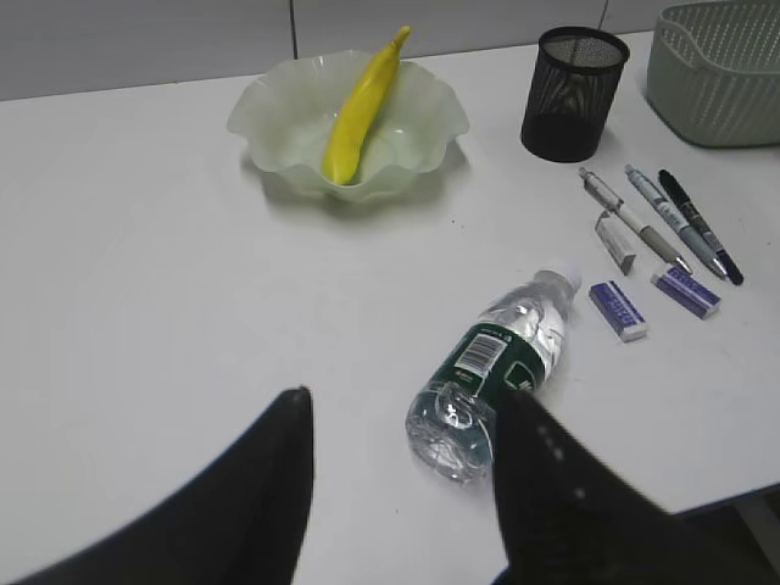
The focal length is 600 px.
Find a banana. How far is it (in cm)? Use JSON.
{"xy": [356, 116], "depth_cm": 56.5}
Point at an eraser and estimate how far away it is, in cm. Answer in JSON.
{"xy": [607, 297], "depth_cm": 46.1}
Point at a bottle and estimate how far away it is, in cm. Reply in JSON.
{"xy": [510, 352], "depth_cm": 34.0}
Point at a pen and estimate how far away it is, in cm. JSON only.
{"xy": [678, 195], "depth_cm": 55.6}
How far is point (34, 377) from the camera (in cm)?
41.1
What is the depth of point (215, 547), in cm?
6.7
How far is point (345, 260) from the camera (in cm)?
49.6
